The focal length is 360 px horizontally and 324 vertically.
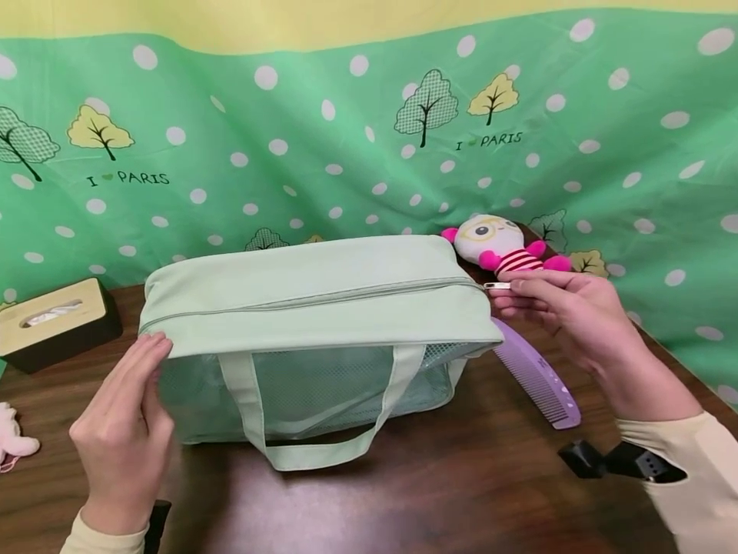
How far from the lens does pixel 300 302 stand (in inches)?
13.37

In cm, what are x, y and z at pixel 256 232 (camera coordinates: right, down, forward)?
(-21.2, -9.3, 65.5)

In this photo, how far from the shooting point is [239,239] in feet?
2.11

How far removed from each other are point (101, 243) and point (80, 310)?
0.13m

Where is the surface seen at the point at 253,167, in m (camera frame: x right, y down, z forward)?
(-0.184, -0.194, 0.550)

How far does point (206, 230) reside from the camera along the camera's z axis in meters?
0.59

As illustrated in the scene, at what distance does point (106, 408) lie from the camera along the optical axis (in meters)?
0.23

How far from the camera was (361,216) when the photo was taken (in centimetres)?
69.0

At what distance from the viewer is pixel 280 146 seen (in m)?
0.49

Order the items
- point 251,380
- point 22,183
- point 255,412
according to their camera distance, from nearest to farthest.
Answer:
point 251,380, point 255,412, point 22,183

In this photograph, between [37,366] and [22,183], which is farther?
[37,366]

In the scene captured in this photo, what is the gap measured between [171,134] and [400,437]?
1.780 ft

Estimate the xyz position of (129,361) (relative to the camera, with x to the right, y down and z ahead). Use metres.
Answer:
(-0.183, 0.073, 0.250)

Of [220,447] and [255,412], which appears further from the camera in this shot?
[220,447]

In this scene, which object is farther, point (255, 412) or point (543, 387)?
point (543, 387)

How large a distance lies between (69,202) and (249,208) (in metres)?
0.27

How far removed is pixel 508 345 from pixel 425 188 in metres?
0.33

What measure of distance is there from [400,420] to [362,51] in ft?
1.78

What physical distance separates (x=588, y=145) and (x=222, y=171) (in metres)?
0.56

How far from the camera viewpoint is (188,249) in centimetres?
60.7

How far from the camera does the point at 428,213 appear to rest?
2.465 ft

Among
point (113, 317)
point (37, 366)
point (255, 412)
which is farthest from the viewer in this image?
point (113, 317)

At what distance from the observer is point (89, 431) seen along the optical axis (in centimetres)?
22.1
